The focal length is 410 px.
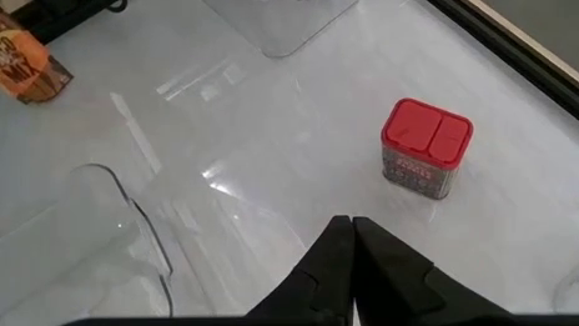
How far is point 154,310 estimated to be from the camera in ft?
1.28

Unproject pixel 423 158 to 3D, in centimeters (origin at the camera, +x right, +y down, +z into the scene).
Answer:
(10.6, -0.4, 31.2)

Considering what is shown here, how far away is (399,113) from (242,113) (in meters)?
0.20

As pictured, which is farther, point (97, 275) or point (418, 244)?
point (97, 275)

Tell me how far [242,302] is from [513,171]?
11.10 inches

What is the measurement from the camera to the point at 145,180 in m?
0.46

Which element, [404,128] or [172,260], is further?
[172,260]

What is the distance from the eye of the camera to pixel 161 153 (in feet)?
1.53

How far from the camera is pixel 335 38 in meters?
0.48

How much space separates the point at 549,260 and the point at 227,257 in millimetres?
291

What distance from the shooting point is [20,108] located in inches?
21.46

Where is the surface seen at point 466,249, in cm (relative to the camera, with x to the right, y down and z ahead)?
(15.8, 7.7, 35.1)

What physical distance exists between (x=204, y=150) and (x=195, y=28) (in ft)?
0.61

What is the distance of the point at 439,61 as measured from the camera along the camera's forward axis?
436 mm

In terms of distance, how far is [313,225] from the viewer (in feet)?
1.29

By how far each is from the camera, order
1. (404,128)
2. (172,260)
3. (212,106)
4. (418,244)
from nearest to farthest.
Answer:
(404,128) → (418,244) → (172,260) → (212,106)

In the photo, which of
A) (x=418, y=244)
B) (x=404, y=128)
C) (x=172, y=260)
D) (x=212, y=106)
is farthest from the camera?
(x=212, y=106)

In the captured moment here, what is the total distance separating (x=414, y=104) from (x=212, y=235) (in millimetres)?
232

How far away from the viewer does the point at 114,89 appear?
0.52 m

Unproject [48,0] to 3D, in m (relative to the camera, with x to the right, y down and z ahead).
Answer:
(-0.318, -0.214, 0.553)

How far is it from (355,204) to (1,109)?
18.94 inches

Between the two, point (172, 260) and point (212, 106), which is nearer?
point (172, 260)

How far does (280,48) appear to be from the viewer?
0.49 metres
